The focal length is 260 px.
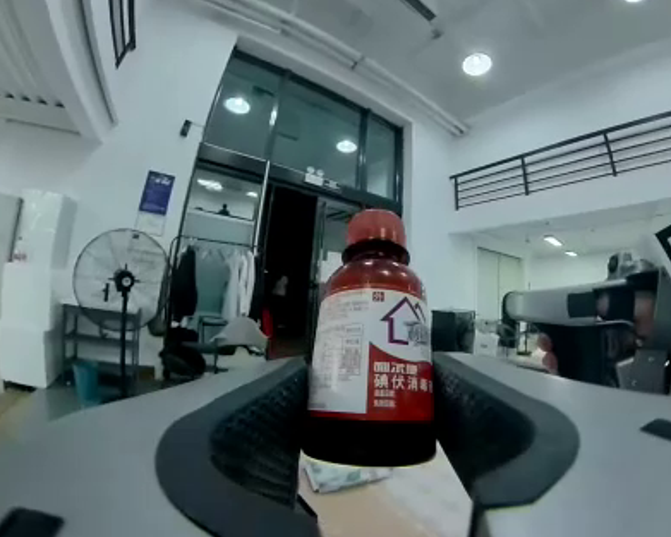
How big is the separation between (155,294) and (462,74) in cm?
665.2

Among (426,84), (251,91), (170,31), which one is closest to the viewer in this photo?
(170,31)

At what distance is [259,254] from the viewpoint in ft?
11.060

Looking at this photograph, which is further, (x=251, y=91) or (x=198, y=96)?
(x=251, y=91)

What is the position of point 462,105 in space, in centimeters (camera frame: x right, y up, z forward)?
(307.8, 396.5, 509.8)

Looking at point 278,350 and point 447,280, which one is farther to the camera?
point 447,280

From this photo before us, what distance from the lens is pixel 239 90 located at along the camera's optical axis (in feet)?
10.770

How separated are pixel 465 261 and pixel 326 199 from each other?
368.0 cm

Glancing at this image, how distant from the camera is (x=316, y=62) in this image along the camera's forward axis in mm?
3575

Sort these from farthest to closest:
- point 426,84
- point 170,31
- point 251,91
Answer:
point 426,84, point 251,91, point 170,31

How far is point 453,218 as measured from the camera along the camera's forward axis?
531.0 cm

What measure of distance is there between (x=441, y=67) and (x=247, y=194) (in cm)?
477.8

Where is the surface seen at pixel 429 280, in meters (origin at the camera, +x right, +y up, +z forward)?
(1.831, -0.263, 4.868)

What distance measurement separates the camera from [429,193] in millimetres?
4953

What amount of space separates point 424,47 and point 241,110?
3799mm

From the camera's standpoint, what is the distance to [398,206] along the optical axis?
4872 mm

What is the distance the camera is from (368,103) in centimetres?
437.6

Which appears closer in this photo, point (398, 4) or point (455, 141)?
point (398, 4)

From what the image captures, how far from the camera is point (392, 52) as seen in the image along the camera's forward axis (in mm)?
4079

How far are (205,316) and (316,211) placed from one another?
217.5 cm

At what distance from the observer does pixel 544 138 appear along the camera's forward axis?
3625 millimetres

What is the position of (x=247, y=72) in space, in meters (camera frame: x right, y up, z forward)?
(-1.467, 3.019, 3.332)

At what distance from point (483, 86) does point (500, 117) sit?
0.833 m
